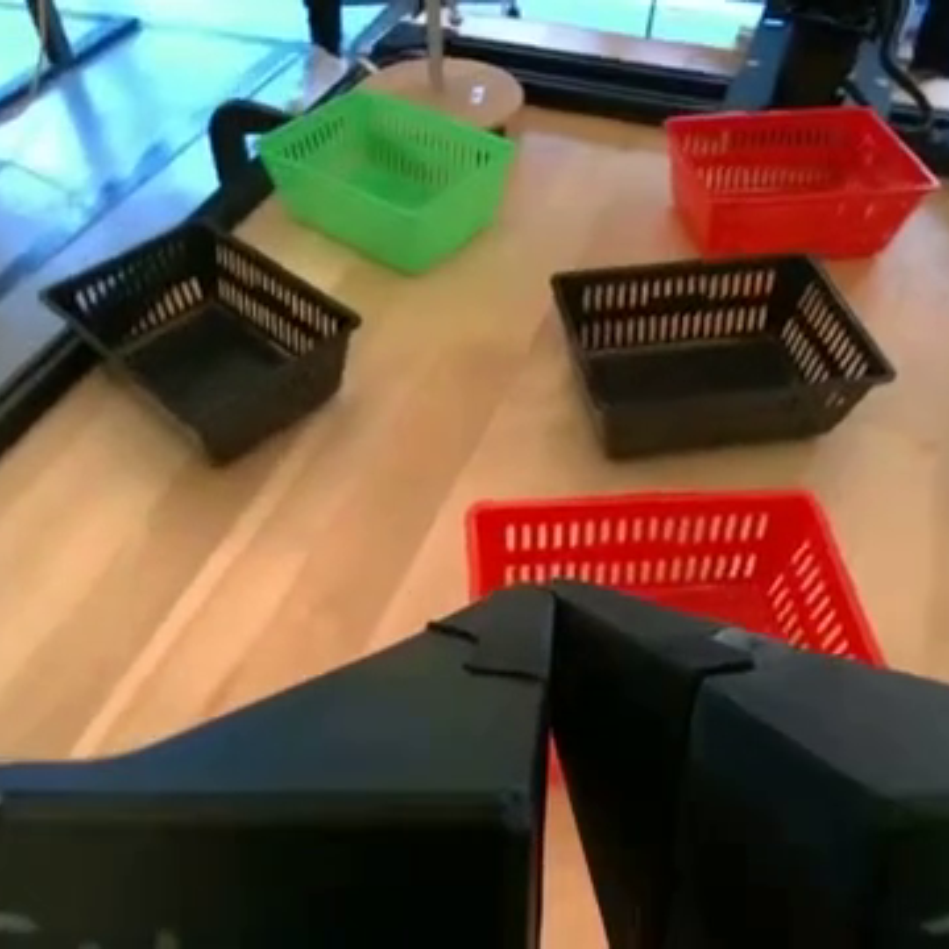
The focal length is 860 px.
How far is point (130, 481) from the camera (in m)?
0.456
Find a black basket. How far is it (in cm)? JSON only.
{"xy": [196, 315], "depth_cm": 53.5}
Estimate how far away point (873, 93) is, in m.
0.737
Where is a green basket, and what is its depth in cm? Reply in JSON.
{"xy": [388, 172], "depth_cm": 67.8}
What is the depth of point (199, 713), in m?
0.369
